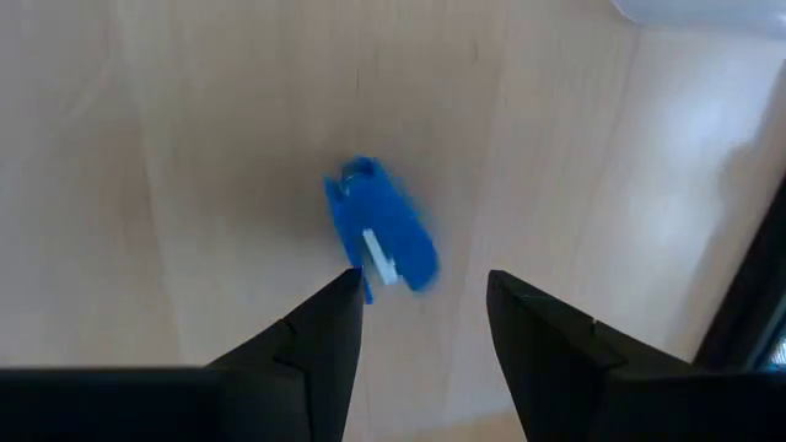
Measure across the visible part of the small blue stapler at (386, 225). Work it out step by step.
Physical size: about 2.2 cm
Edge pixels: (343, 244), (416, 212)
Size in pixels = sqrt((416 - 343)^2 + (244 - 212)^2) = 80 px
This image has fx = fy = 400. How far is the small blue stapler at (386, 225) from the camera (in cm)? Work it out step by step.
Depth = focal length * physical size / size in pixels = 400 * 2.2 / 80 = 11.0 cm
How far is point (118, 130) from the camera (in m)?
0.09
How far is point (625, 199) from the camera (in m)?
0.15
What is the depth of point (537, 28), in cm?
11.0
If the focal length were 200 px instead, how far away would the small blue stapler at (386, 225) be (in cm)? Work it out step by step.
Depth = focal length * physical size / size in pixels = 200 * 2.2 / 80 = 5.5 cm
